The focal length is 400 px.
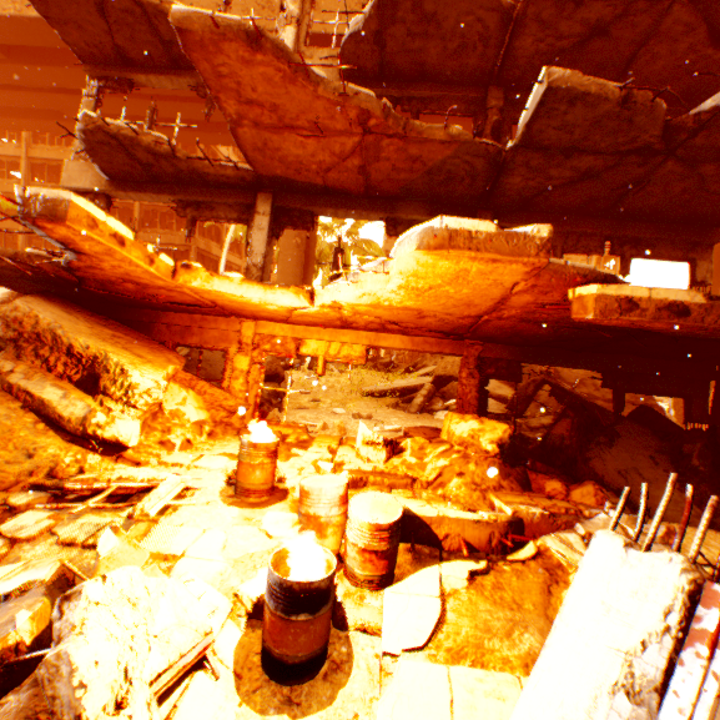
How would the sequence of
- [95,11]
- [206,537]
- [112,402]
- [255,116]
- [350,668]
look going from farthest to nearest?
[95,11], [255,116], [112,402], [206,537], [350,668]

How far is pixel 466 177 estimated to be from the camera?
26.0 ft

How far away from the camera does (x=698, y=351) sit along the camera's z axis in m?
7.20

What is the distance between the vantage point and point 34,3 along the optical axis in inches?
335

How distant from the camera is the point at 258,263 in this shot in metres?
9.07

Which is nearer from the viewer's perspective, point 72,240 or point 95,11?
point 72,240

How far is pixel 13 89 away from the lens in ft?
82.3

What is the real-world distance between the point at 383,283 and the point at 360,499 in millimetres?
2779

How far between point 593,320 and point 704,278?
665 cm

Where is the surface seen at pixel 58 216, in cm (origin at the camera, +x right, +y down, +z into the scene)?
(-324, -154, 436)

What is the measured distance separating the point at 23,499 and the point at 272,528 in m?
3.22

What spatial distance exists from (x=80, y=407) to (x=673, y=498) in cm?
916

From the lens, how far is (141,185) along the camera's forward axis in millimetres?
9562

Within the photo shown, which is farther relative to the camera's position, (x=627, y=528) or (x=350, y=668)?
(x=627, y=528)

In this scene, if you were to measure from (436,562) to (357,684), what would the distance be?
171 centimetres

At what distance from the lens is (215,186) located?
30.6 feet

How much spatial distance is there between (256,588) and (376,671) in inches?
51.6

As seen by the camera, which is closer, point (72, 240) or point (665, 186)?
point (72, 240)

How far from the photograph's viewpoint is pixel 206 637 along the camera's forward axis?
2.97 m

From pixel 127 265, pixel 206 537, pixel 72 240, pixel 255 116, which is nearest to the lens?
pixel 206 537

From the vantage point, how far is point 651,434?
696 centimetres

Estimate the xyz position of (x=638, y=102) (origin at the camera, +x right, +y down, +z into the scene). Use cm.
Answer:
(397, -366, 565)

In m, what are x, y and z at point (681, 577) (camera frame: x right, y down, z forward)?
(1.03, 0.69, 1.25)
